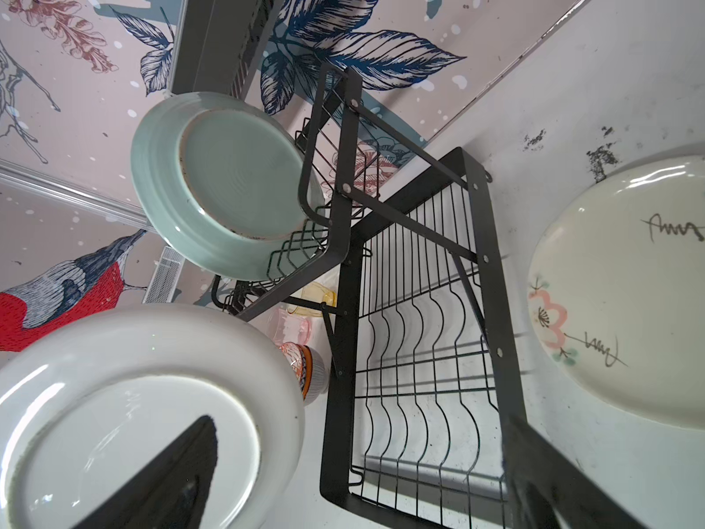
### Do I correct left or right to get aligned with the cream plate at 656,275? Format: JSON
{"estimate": "right"}

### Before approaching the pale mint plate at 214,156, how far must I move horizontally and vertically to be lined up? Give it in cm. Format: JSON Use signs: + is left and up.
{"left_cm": 13.2, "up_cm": 4.3}

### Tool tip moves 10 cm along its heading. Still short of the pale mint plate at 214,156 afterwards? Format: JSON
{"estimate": true}

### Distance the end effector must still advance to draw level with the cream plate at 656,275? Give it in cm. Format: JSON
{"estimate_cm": 15.4}

